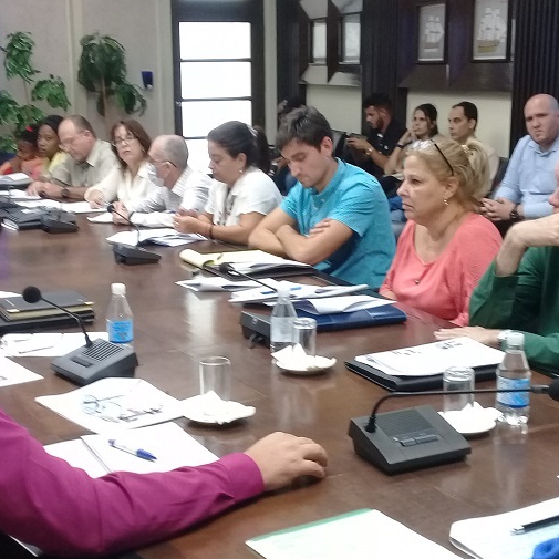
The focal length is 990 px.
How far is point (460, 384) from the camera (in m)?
1.812
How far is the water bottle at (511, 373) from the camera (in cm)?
186.0
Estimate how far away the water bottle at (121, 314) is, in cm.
230.6
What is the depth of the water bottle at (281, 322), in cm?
230.4
